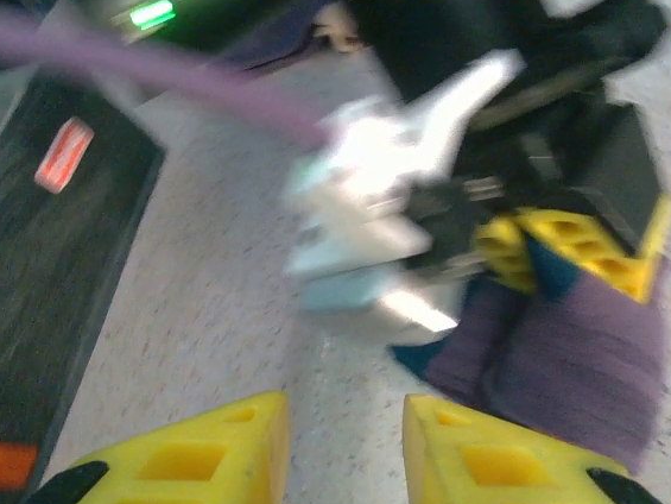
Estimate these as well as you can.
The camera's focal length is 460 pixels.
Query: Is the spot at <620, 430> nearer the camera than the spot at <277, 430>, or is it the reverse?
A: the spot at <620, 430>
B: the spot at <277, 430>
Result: B
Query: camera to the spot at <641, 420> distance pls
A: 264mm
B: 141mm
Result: B
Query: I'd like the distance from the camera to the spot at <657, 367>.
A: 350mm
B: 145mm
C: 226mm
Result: B
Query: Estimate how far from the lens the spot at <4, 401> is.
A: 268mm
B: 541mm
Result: A
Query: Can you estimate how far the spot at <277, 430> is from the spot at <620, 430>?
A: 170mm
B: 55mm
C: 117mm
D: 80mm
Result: C
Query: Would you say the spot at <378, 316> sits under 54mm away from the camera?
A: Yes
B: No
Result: B
